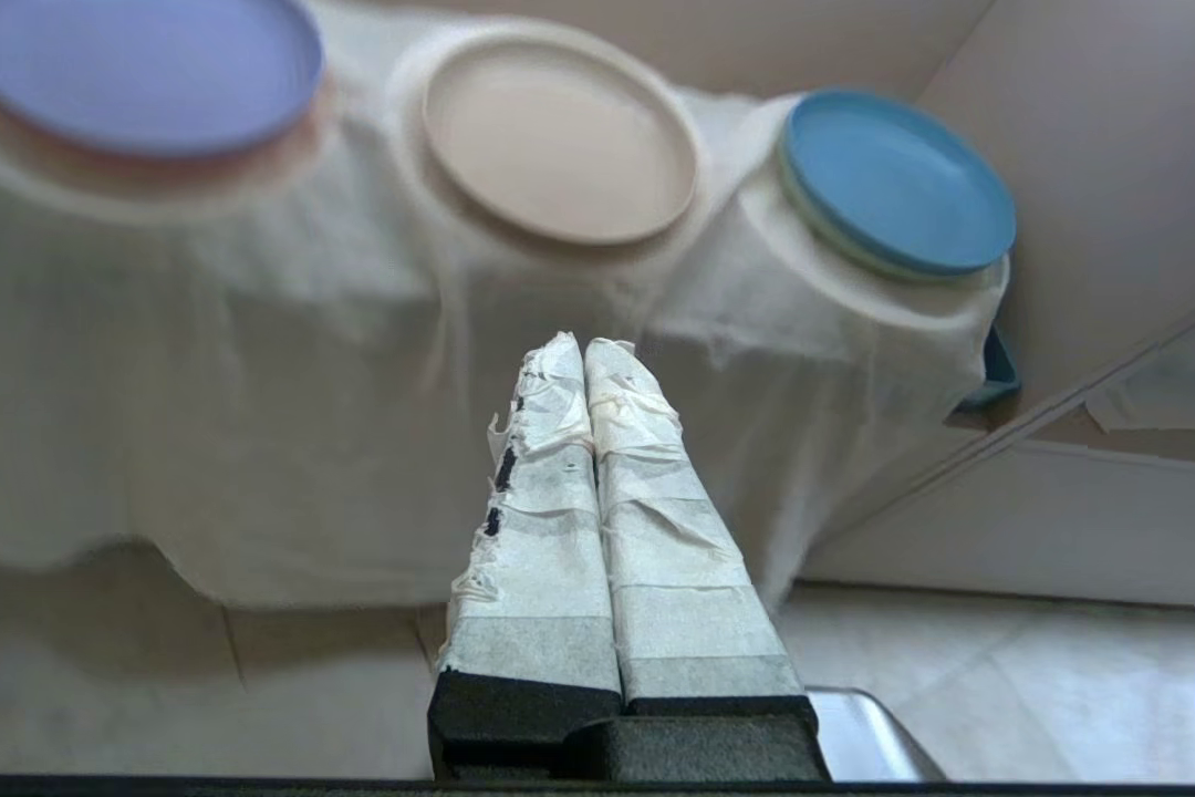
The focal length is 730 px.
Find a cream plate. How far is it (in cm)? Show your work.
Pixel: (558, 128)
Endpoints: (437, 68), (689, 202)
Size in pixels = √((689 − 437)² + (202 − 68)²) = 285 px
Physical size ≈ 20.5 cm
Distance from the camera = focal length × physical size ÷ size in pixels = 730 × 20.5 ÷ 285 = 52.5 cm
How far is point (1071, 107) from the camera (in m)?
0.560
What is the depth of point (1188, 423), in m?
0.667
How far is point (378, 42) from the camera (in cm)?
52.8
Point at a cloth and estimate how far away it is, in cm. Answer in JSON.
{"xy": [204, 344], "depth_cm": 43.6}
